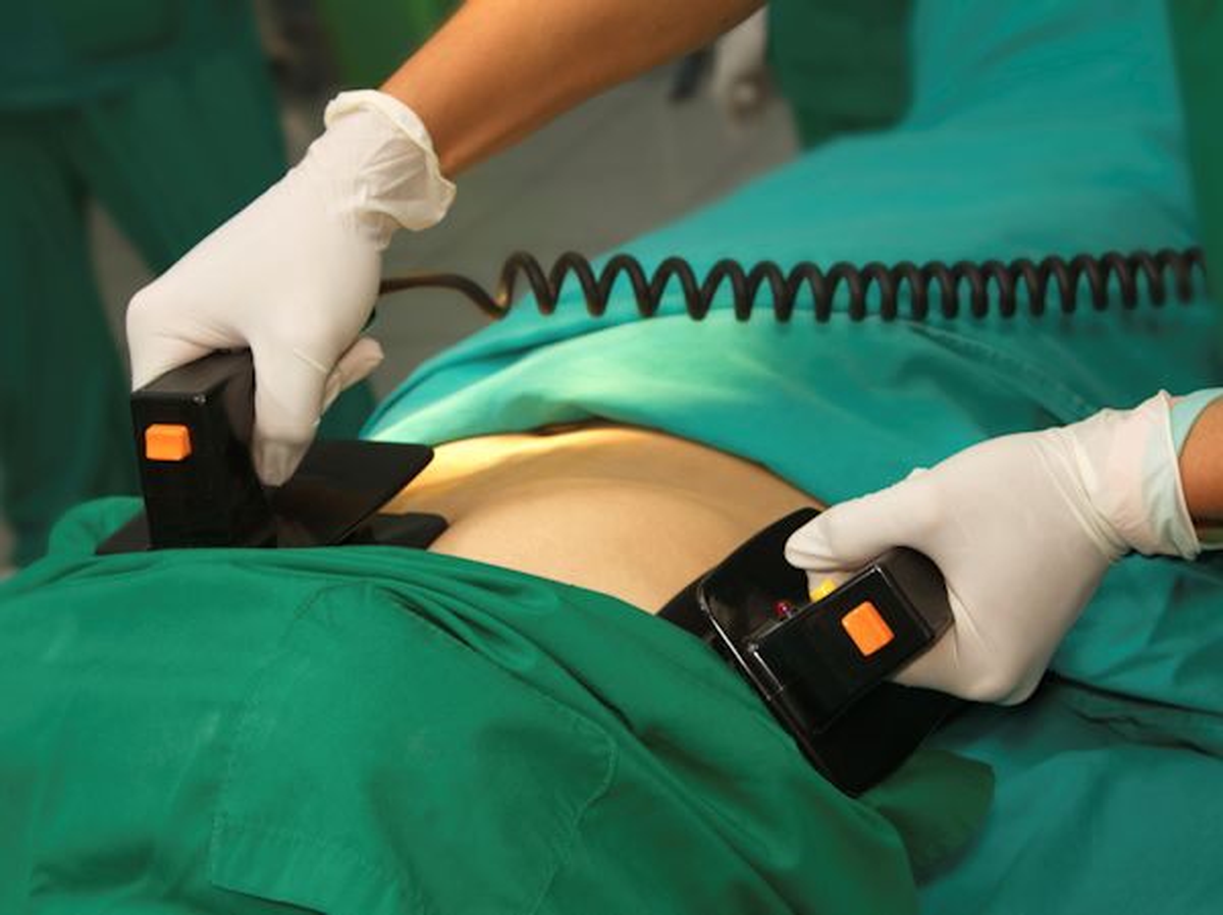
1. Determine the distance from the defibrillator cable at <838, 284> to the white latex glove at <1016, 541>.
0.34 m
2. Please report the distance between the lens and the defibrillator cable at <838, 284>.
1.56 m
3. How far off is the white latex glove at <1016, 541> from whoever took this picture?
1.27 m
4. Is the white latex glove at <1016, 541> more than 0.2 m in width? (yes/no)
no
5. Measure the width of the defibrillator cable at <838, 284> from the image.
0.03 m
